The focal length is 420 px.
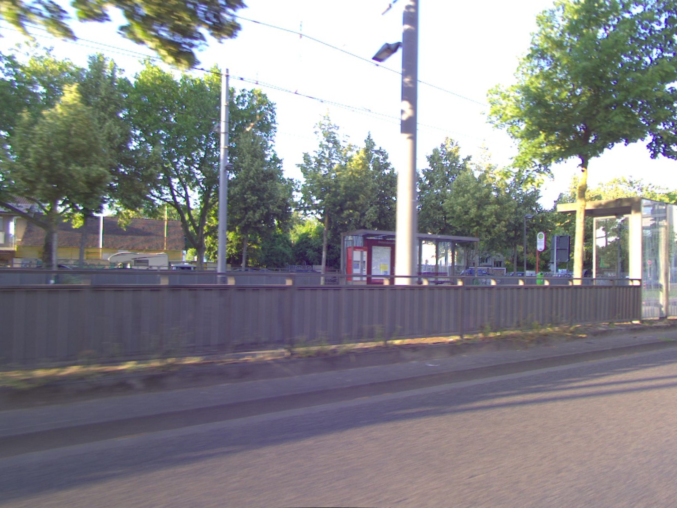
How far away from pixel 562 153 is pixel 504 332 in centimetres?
429

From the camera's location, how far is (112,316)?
402cm

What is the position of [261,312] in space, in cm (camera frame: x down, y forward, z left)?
(65, 483, 90)

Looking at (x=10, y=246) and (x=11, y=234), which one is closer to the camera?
(x=10, y=246)

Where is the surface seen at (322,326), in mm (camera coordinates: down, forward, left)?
(874, 5236, 200)

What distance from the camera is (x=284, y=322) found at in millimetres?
4979

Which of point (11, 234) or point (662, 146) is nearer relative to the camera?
point (662, 146)

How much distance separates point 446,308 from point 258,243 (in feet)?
142

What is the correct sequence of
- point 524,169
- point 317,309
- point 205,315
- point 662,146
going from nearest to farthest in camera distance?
point 205,315 < point 317,309 < point 662,146 < point 524,169

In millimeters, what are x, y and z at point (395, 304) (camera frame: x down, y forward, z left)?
(673, 5798, -793)

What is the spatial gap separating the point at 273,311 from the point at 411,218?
2792mm

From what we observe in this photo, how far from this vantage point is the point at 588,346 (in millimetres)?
7129

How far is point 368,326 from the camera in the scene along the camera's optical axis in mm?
5572

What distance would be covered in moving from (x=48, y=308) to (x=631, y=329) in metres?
10.1

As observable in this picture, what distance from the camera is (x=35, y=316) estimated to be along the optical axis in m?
3.71

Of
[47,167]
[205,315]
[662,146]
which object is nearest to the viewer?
[205,315]

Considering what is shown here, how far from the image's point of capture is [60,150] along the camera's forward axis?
528 inches

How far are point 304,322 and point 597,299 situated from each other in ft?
21.4

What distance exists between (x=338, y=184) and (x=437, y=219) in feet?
64.8

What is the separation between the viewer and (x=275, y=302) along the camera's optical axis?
16.0ft

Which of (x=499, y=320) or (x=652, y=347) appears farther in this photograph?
(x=652, y=347)

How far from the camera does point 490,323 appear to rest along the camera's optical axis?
670 centimetres

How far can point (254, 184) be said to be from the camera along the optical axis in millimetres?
28075
